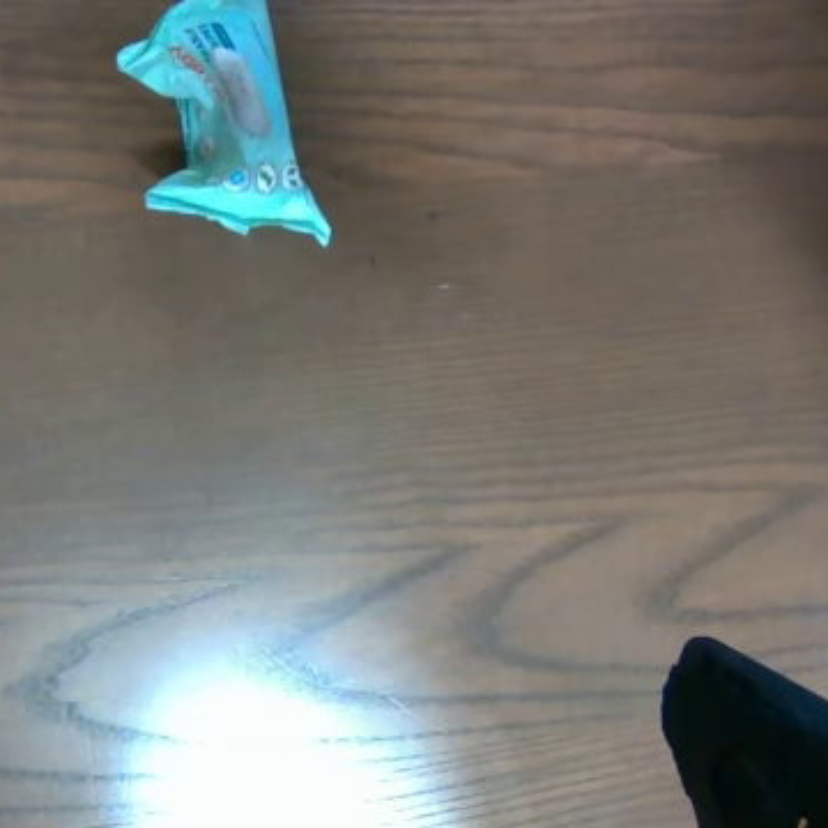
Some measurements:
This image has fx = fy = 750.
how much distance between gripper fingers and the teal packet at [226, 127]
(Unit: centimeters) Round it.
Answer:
27 cm
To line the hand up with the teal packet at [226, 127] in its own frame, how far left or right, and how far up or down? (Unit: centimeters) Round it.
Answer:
3 cm left and 4 cm up
